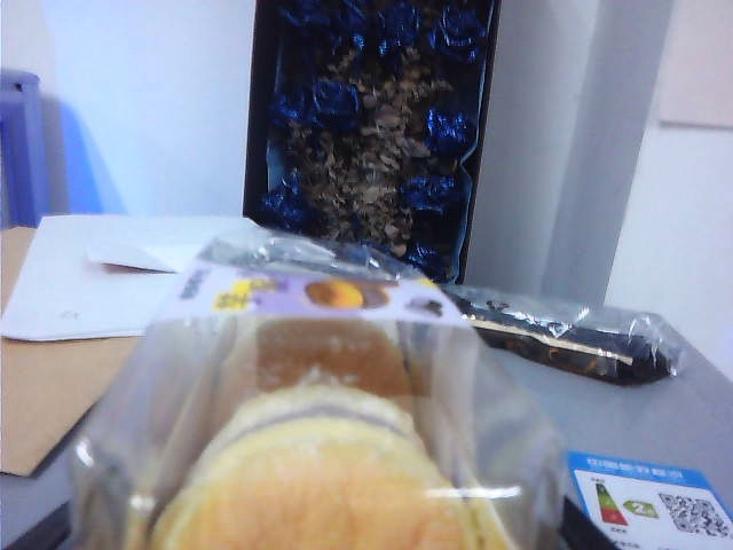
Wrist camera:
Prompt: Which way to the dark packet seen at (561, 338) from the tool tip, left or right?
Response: right

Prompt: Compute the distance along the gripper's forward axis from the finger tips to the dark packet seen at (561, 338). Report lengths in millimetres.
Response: 126 mm

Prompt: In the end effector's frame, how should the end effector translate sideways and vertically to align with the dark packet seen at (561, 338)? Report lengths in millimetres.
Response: 92 mm right, 67 mm down

